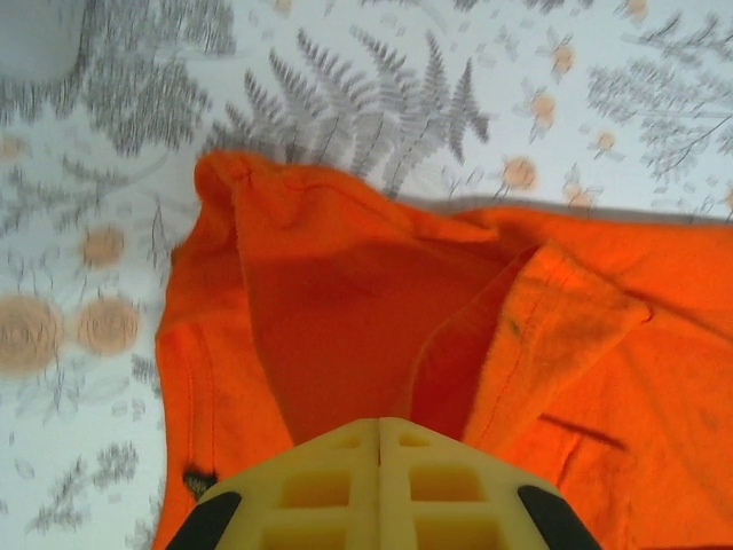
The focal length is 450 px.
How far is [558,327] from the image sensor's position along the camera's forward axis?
0.215 meters

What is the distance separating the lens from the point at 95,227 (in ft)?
0.720

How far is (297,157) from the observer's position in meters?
0.235

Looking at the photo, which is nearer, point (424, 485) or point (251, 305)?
point (424, 485)

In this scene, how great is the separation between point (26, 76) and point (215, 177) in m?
0.098

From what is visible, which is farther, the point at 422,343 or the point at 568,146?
the point at 568,146

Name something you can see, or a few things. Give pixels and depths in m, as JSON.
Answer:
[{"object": "small dark tag", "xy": [197, 482], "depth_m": 0.207}, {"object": "orange cloth", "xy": [345, 322], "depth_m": 0.217}]

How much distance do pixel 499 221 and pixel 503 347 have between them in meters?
0.073

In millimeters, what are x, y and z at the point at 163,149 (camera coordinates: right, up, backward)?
(-106, 65, -228)

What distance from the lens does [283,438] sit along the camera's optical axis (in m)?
0.216

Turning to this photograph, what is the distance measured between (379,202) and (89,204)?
0.145m

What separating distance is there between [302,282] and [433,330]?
0.225ft

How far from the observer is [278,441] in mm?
215

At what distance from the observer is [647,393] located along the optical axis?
236 millimetres

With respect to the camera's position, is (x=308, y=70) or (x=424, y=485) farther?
(x=308, y=70)

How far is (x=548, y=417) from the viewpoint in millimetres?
228

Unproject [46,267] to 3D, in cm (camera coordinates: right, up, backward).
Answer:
(-15.8, 0.4, -21.5)

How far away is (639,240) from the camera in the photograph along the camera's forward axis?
0.795ft
